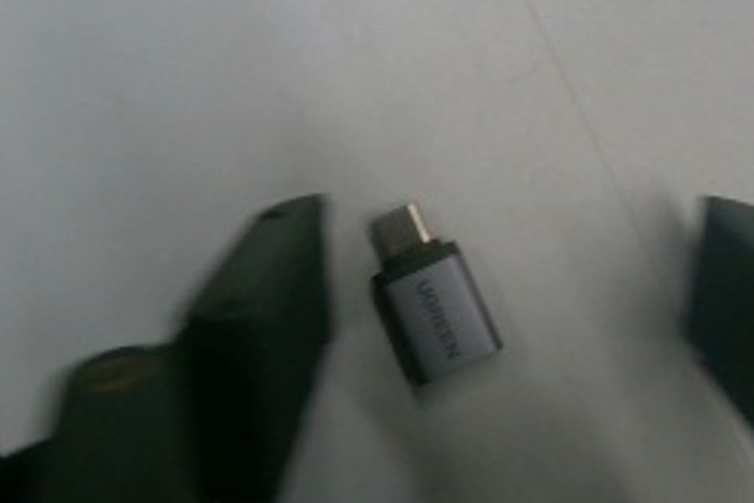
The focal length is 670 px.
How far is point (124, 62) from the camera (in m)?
0.114
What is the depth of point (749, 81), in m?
0.112
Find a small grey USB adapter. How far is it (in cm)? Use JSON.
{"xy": [433, 314], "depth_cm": 10.0}
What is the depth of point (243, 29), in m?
0.115
